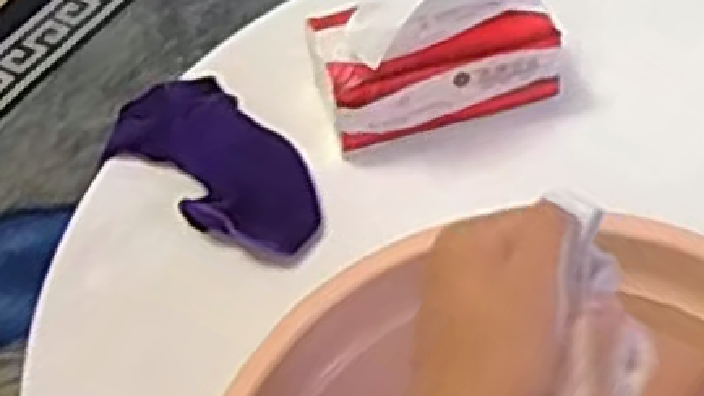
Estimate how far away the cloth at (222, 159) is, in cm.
83.0
